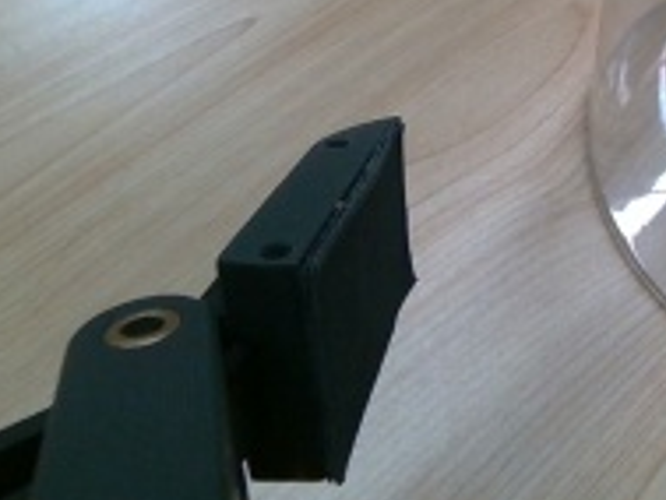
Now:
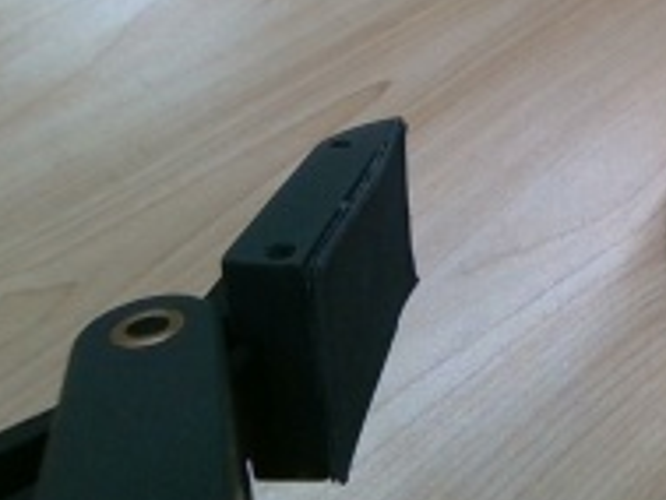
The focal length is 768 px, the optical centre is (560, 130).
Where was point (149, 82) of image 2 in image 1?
[6, 30]
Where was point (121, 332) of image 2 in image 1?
on the gripper
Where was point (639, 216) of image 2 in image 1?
[512, 135]
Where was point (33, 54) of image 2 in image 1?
out of view
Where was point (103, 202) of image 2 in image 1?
out of view
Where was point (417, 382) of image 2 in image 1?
hidden
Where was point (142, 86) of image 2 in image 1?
out of view
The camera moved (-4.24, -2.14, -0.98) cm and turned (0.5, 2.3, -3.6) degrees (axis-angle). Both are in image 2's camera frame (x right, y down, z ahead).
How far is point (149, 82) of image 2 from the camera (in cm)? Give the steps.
Same point in image 1: (6, 30)
Lens distortion: small
Without the rotation = (6, 30) rotated by (-0.5, -2.3, 3.6) degrees = (-34, -3)
Shift in x = -34 - 149 = -183 px
Pixels from centre = -34 - 560 = -594 px
Depth = (focal length * move right - pixels from centre * move ahead) / shift = (768 * (-4.24) - (-594) * (-0.98)) / (-183) = (-3256.32 - 582.12) / (-183) = -3838.44 / (-183) = 21.0 cm
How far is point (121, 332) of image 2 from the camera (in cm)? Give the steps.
Same point in image 1: it moves with the camera, so can't triangulate
Depth: about 6.7 cm
